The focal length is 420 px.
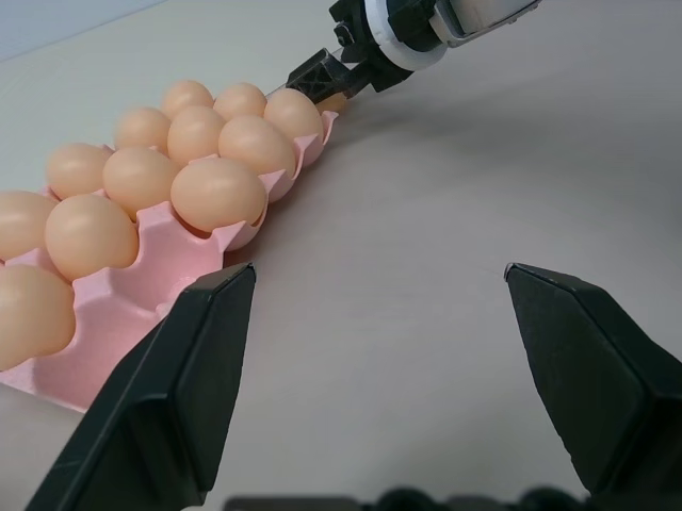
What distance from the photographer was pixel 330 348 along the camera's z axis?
0.19 meters

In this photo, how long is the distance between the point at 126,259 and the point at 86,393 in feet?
0.21

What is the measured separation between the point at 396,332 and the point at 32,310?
15.8 centimetres

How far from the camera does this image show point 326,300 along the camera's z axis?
0.21 m

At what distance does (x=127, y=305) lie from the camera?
18.9 centimetres

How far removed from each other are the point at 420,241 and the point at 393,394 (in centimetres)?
9.4

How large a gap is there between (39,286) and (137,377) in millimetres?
155

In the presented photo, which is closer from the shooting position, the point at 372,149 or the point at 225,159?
the point at 225,159

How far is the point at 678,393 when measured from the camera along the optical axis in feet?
0.19

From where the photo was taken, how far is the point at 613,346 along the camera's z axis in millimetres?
65

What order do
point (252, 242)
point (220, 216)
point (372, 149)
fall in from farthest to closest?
point (372, 149) > point (252, 242) > point (220, 216)

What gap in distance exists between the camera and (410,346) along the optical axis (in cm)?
18.9

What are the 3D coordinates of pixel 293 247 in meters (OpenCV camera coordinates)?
(-0.027, -0.006, 0.243)

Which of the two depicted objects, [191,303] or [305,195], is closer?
[191,303]

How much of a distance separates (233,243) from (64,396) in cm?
9.7

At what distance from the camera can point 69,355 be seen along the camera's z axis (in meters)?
0.18

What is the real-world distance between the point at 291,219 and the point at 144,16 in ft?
1.88

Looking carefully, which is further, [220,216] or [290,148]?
[290,148]

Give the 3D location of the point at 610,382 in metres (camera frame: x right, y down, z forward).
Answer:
(0.043, 0.020, 0.066)

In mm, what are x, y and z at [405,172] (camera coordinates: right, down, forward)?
(44, -57, 281)

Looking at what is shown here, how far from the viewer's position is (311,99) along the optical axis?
292mm

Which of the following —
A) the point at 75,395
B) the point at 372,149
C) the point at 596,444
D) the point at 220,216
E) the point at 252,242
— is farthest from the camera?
the point at 372,149

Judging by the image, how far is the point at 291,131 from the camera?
0.27 m
